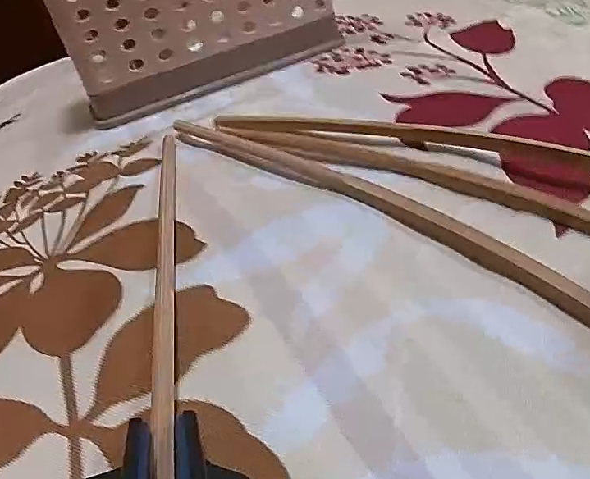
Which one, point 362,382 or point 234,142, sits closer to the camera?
point 362,382

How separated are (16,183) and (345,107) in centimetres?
19.8

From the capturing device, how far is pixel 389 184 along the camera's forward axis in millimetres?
199

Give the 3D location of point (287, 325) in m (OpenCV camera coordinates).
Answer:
(-0.002, 0.026, 0.153)

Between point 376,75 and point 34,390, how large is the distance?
9.95 inches

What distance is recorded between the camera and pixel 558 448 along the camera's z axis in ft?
0.356

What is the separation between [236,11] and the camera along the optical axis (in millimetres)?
296

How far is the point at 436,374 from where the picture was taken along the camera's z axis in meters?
0.132

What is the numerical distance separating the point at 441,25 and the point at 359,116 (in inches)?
6.89

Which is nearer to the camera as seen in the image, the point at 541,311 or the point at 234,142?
the point at 541,311

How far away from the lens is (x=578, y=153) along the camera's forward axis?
186mm

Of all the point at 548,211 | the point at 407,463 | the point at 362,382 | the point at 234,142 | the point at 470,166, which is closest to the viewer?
the point at 407,463

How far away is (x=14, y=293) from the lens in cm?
18.4

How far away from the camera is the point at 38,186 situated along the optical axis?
0.259 m

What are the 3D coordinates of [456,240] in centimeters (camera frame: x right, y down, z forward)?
(5.6, -0.1, 16.7)

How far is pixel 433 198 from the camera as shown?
0.621 feet

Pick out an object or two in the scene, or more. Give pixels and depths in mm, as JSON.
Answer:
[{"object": "floral tablecloth", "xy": [400, 412], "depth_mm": 124}]

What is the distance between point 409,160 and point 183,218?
0.096 meters
